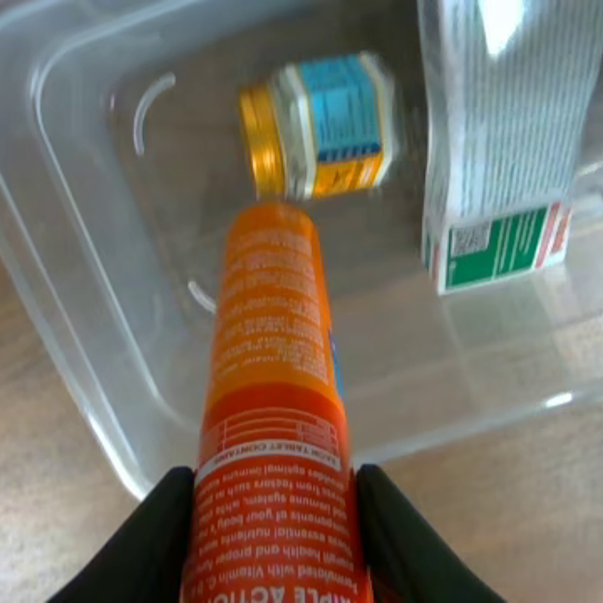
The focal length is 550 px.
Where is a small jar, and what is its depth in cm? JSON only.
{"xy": [319, 111], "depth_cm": 16.7}
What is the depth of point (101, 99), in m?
0.205
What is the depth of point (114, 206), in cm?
21.9
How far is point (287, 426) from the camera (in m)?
0.087
